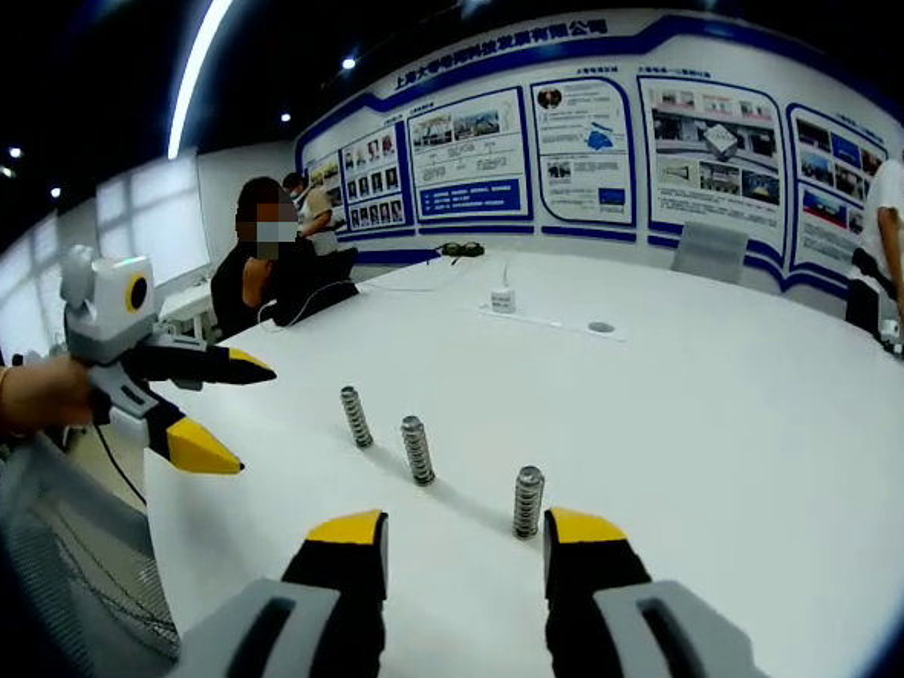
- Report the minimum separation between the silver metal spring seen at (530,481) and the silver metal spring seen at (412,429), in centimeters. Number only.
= 7.5
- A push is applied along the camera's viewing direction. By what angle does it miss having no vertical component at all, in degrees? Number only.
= 23
